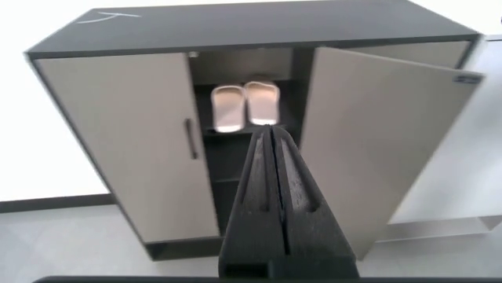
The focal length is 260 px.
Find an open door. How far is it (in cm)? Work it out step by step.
Position in the image: (376, 141)
Opposite edges: (308, 93), (422, 169)
Apparent span = sqrt((422 - 308)**2 + (169 - 93)**2) = 137 px
True span ~ 20.7 cm
Depth = focal length * true span / apparent span = 260 * 20.7 / 137 = 39.3 cm
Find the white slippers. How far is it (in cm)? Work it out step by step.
Position in the image: (263, 104)
Opposite edges: (248, 102), (278, 102)
Apparent span = 278 - 248 = 30 px
True span ~ 5.7 cm
Depth = focal length * true span / apparent span = 260 * 5.7 / 30 = 49.4 cm
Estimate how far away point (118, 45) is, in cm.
32.3
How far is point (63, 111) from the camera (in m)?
0.37
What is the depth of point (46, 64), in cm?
32.3
